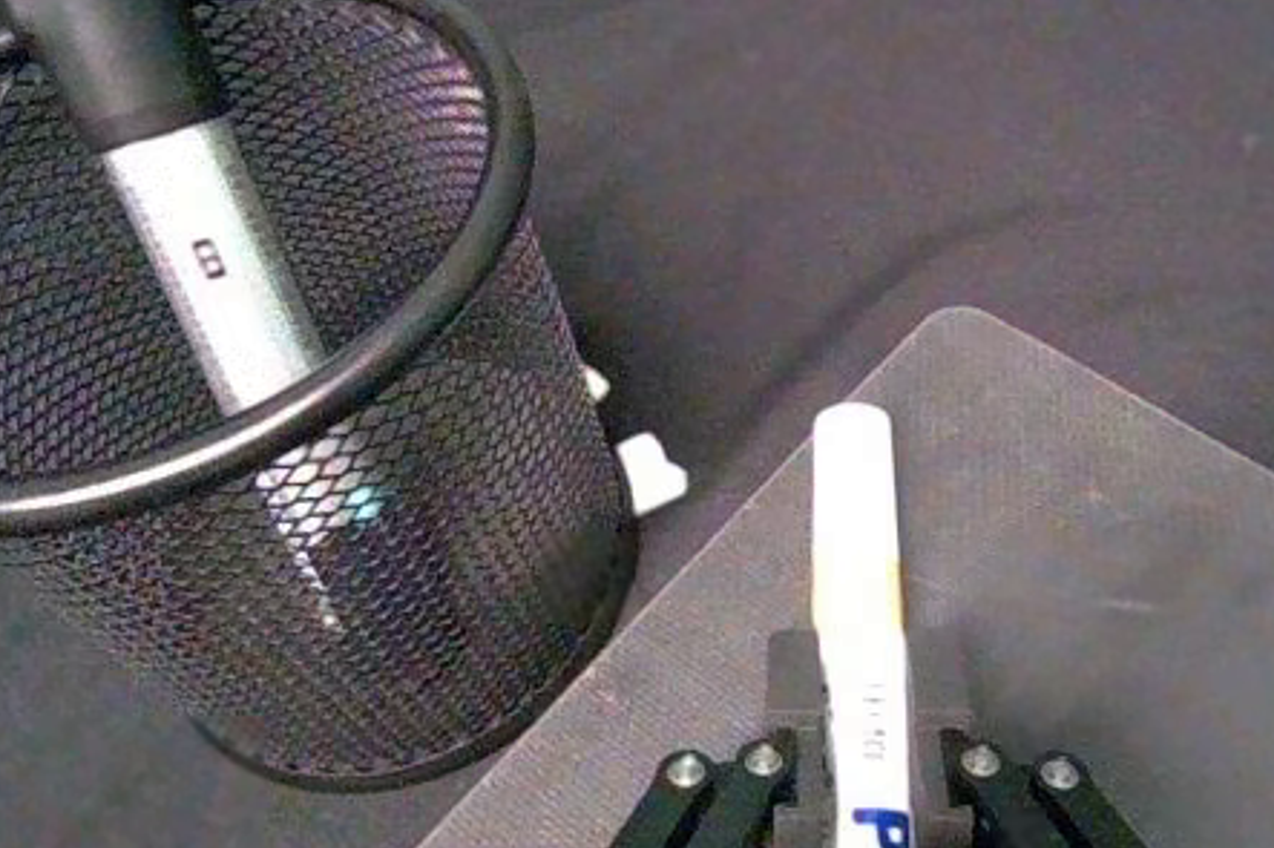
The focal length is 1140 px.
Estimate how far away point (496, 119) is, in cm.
13.4
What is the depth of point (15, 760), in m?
0.182
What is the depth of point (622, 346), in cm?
23.5
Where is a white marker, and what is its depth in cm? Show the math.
Pixel: (858, 610)
Edges: (820, 650), (903, 646)
Span in the image = sqrt((903 - 820)^2 + (650 - 646)^2) = 83 px
Actual span ≈ 1.2 cm
Depth = focal length * actual span / span in the image = 1140 * 1.2 / 83 = 16.5 cm
